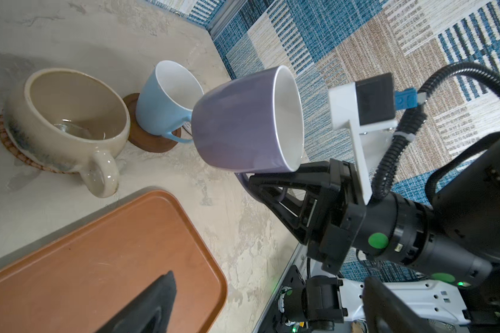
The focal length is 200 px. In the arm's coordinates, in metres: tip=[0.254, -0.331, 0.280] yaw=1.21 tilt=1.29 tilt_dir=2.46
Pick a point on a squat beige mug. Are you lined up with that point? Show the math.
Squat beige mug: pixel (68, 119)
Where the gripper would land if lowered vertically: (94, 324)
Offset right in the image: about -0.132 m
Offset up in the image: about 0.205 m
Image right, in the arm's axes = (cos(yaw), sin(yaw)) = (cos(1.21), sin(1.21)) = (0.353, 0.936)
Image up, in the arm's axes = (-sin(yaw), cos(yaw)) = (-0.936, 0.353)
Move = offset right * image right + offset up * image up = -0.132 * (0.353, 0.936) + 0.205 * (-0.936, 0.353) = (-0.238, -0.051) m
New position = tip + move = (0.254, -0.331) + (-0.238, -0.051) = (0.016, -0.382) m
Distance to move = sqrt((-0.238)^2 + (-0.051)^2) = 0.243 m
Lined up (within 0.02 m)? 0.243 >= 0.02, so no
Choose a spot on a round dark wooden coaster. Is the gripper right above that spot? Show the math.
Round dark wooden coaster: pixel (151, 143)
Where the gripper would land if lowered vertically: (94, 324)
Offset right in the image: about -0.031 m (as if seen from straight overhead; perspective puts the point's pixel right of the landing spot)
Offset up in the image: about 0.245 m
Image right, in the arm's axes = (cos(yaw), sin(yaw)) = (cos(1.21), sin(1.21)) = (0.353, 0.936)
Image up, in the arm's axes = (-sin(yaw), cos(yaw)) = (-0.936, 0.353)
Move = offset right * image right + offset up * image up = -0.031 * (0.353, 0.936) + 0.245 * (-0.936, 0.353) = (-0.240, 0.057) m
New position = tip + move = (0.254, -0.331) + (-0.240, 0.057) = (0.014, -0.274) m
Distance to move = sqrt((-0.240)^2 + 0.057^2) = 0.247 m
Lined up (within 0.02 m)? 0.247 >= 0.02, so no
